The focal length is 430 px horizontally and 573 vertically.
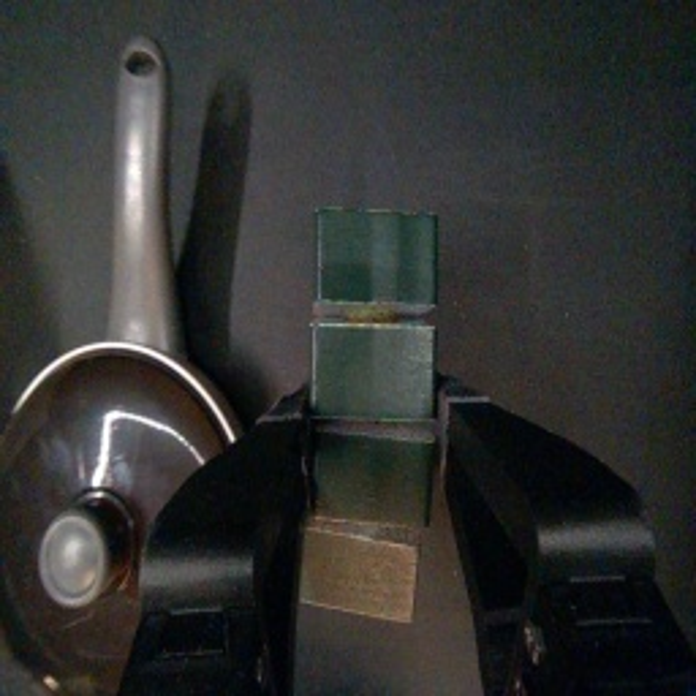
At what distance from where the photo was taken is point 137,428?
153 millimetres

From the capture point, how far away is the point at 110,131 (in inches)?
7.87

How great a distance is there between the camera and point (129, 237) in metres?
0.16

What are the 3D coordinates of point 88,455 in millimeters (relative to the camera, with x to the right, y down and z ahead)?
(-95, 30, 153)

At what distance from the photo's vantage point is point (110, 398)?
154 millimetres

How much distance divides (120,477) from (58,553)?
0.081 feet

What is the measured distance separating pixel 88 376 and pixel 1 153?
118 mm

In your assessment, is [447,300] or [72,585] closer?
[72,585]

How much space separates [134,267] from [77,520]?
0.229ft

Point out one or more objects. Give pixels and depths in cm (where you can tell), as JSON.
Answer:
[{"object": "green sushi roll", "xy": [379, 294]}, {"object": "pan", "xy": [96, 477], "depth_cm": 15.2}]

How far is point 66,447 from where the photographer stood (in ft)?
0.51

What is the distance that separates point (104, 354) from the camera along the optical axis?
0.16 m

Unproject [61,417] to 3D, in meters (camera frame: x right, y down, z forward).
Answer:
(-0.106, 0.020, 0.156)

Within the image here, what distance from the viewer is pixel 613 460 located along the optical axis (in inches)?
7.29

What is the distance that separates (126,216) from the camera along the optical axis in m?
0.16
